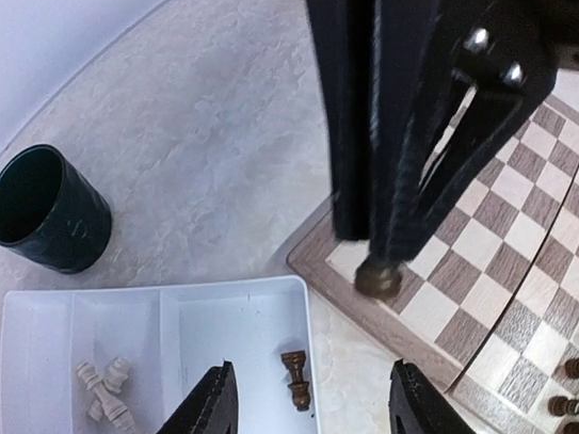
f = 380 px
Q: Estimate the sideways and vertical offset of the toppled dark pawn near 577,368 from the gripper's line of sight.
A: Right: 18.5cm, down: 10.5cm.
Q: Which way must you shift to be aligned with the white tray near 176,331: left or right?
A: Left.
Q: Are the gripper fingertips closer than 58cm to the black mug near 46,190? True or false?
A: True.
Q: What advance is still needed to bring the fingertips level with the toppled dark pawn near 577,368?
A: 5.9cm.
